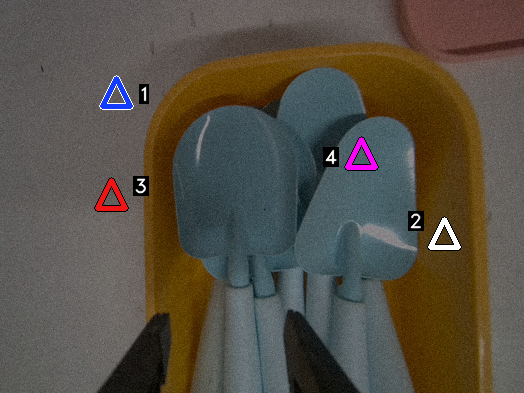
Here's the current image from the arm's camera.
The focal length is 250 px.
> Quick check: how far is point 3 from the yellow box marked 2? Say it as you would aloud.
two hundred twenty-nine millimetres
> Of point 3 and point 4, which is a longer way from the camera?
point 3
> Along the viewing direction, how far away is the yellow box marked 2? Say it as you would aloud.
one hundred forty-three millimetres
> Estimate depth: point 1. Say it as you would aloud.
one hundred ninety-four millimetres
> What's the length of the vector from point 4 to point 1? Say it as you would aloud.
one hundred ninety-five millimetres
